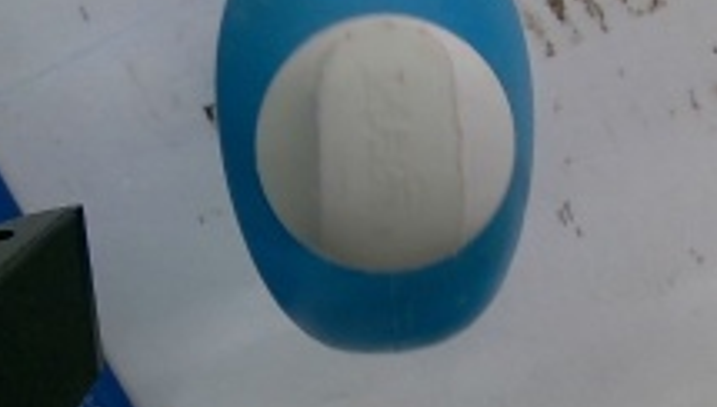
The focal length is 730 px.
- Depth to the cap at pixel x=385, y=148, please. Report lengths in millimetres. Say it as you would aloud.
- eighty-two millimetres
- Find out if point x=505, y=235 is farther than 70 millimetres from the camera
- yes
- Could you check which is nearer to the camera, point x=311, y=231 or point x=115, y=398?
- point x=311, y=231
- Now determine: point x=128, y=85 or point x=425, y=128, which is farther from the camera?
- point x=128, y=85
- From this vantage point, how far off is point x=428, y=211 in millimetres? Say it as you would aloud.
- eighty-six millimetres
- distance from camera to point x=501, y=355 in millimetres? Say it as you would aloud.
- three hundred four millimetres
